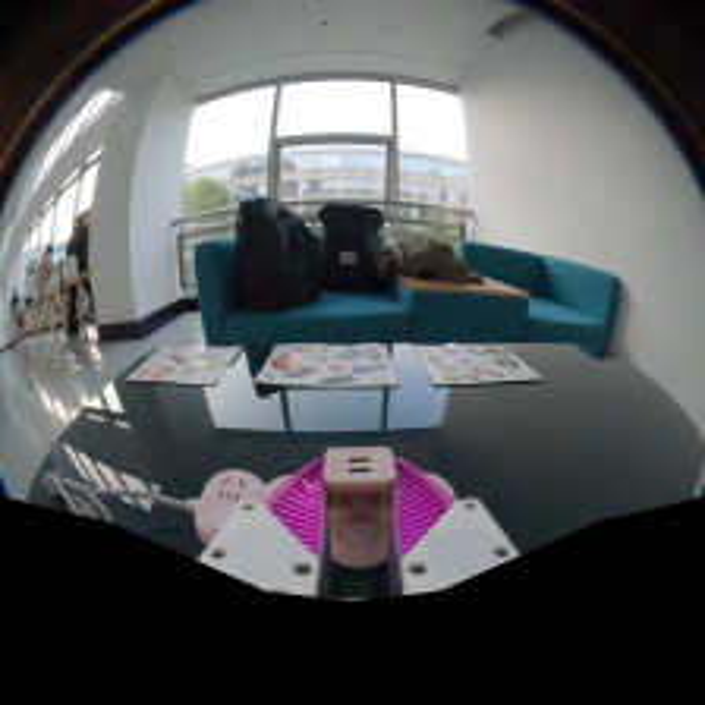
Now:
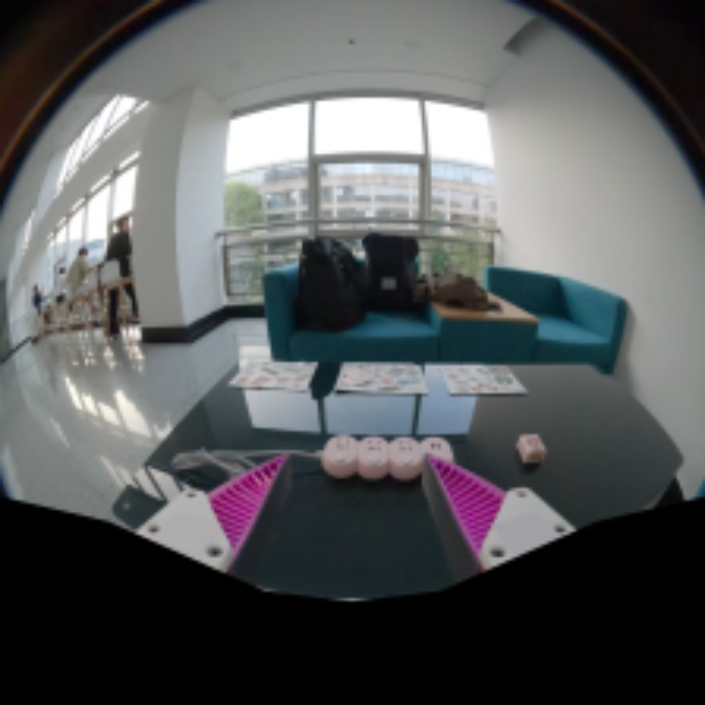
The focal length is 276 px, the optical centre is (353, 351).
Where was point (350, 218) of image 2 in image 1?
[311, 201]
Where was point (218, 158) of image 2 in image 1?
[179, 145]
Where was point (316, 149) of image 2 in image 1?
[278, 131]
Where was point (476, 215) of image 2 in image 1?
[446, 197]
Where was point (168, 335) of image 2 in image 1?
[121, 331]
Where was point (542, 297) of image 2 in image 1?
[524, 276]
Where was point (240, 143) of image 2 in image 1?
[204, 130]
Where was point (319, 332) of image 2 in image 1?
[260, 312]
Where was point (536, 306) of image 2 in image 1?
[519, 284]
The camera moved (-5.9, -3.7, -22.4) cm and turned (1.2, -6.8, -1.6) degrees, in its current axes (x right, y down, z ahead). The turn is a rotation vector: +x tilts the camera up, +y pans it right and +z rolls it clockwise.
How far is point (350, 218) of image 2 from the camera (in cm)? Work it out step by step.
In image 1: (311, 201)
Lens distortion: too large to triangulate
Estimated depth ≈ 290.2 cm
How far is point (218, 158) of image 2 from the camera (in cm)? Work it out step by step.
In image 1: (179, 145)
Lens distortion: too large to triangulate
Estimated depth ≈ 246.8 cm
